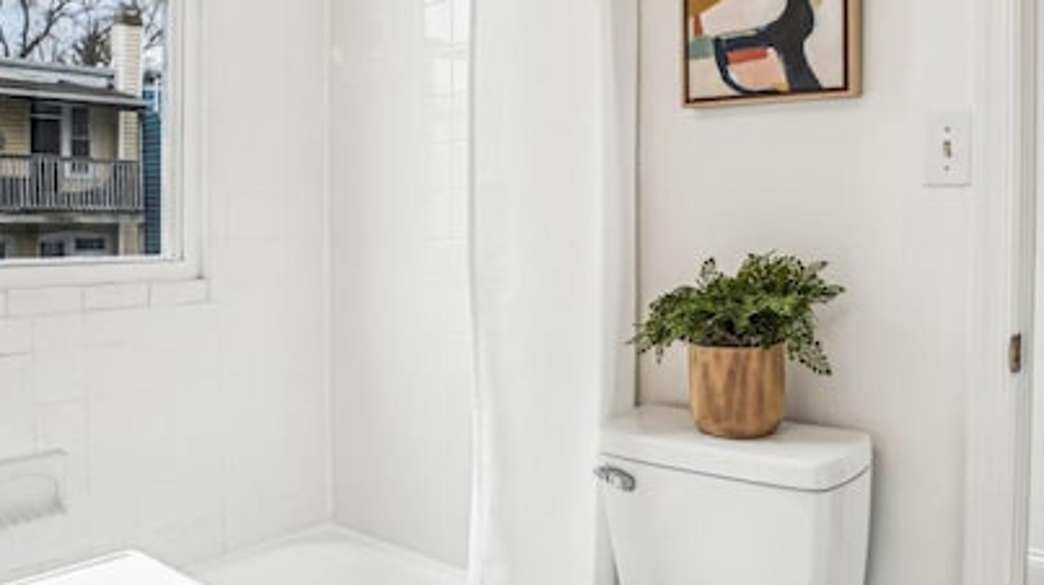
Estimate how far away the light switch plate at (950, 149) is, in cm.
160.4
